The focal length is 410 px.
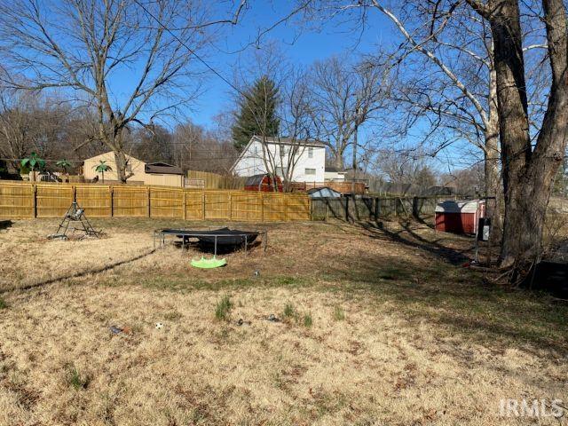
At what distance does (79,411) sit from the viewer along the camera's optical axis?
10.2 ft

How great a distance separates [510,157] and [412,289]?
318cm

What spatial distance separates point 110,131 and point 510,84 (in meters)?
25.6

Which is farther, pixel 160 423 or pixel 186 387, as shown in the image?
pixel 186 387

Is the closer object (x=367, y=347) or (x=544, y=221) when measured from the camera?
(x=367, y=347)

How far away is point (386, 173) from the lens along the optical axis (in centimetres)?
6384

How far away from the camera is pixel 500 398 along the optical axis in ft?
10.9

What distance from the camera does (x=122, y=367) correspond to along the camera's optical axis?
3.93 m

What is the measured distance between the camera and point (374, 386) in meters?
3.65

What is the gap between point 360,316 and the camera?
577cm

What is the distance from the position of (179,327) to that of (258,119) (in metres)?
28.0

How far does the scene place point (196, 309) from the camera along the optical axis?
19.8 ft

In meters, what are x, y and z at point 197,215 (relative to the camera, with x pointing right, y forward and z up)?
(-4.84, 22.86, -0.12)

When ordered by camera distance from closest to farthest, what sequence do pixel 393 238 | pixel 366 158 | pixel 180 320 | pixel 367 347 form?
pixel 367 347
pixel 180 320
pixel 393 238
pixel 366 158

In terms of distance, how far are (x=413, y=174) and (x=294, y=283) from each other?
5716 centimetres

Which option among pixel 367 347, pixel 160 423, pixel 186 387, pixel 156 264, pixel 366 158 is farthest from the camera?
pixel 366 158

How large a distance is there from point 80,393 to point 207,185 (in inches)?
1583

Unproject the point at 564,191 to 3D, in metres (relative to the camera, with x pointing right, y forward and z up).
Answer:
(6.78, 9.87, 0.52)

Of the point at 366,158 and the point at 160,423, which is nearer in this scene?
the point at 160,423

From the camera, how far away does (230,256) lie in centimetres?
1102

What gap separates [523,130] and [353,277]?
14.4 feet

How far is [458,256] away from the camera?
42.2ft

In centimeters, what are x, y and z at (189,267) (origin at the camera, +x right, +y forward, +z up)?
(-219, 947, -126)
